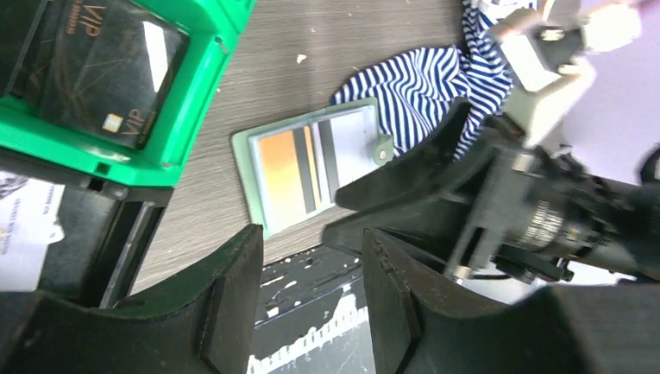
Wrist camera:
Prompt: how much farther is the spot at (323, 104) compared to the spot at (129, 113)
Roughly is fine.
Response: 11cm

Prompt: From where this photo was taken, how far away is the spot at (428, 121)? Roughly is fine.
Response: 44cm

Prompt: How far is the spot at (401, 306) from where the picture was taken? Roughly is fine.
Response: 8cm

Prompt: Estimate depth: the spot at (461, 139). Roughly is fine.
Response: 27cm

